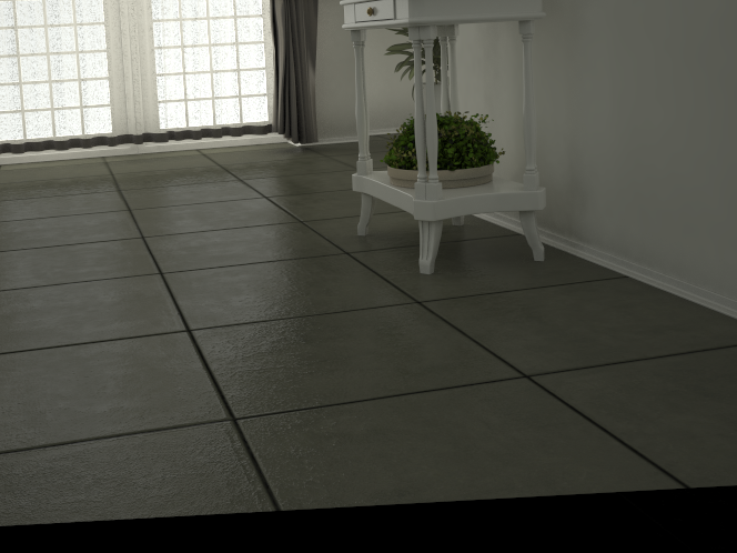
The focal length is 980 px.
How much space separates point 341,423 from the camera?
180cm

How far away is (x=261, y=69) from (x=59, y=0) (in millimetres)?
1249

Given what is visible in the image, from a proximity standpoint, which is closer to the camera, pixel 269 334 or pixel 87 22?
pixel 269 334

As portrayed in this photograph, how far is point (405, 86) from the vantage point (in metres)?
6.54

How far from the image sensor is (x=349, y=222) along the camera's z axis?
142 inches

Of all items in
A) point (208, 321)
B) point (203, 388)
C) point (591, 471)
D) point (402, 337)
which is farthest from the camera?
point (208, 321)

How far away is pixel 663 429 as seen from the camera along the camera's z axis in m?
1.74

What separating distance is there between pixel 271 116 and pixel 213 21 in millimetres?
692

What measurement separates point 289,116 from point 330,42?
60 centimetres

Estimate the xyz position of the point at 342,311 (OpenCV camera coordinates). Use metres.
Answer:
(-0.07, 0.09, 2.48)

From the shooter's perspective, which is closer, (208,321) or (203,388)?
(203,388)

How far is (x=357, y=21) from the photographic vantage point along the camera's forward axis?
309 cm

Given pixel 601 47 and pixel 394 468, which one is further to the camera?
pixel 601 47

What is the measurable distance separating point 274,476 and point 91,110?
446cm

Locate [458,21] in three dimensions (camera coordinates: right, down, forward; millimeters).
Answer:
(251, -696, 2651)

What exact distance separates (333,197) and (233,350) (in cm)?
201

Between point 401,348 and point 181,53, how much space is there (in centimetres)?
397

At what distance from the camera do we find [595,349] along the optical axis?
2.15 meters

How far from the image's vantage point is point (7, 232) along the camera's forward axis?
3.67 meters

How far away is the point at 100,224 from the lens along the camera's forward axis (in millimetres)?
3747

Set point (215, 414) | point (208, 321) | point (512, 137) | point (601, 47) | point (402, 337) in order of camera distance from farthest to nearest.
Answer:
point (512, 137), point (601, 47), point (208, 321), point (402, 337), point (215, 414)

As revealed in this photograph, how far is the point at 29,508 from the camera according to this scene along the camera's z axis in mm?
1515

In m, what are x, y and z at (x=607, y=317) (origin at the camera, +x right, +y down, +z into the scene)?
(0.55, 0.09, 2.37)
